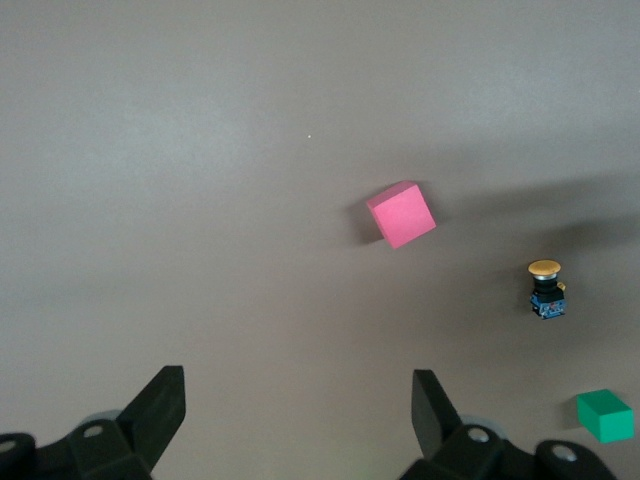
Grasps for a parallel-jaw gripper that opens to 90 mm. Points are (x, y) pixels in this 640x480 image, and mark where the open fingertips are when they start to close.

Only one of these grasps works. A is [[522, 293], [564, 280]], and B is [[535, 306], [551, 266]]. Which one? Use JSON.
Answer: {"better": "A", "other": "too_narrow"}

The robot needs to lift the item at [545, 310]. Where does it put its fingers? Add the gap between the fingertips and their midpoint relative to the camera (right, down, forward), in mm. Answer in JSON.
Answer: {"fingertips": [[521, 292], [564, 281]], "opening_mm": 64, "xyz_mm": [317, 61, 554]}

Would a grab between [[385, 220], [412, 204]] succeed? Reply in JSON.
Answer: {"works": false, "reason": "too_narrow"}

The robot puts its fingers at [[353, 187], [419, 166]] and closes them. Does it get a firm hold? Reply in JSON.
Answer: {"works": false, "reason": "slips"}

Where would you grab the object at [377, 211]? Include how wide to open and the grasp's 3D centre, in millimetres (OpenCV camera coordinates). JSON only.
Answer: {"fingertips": [[371, 227], [427, 197]], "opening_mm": 81, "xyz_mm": [99, -41, 503]}

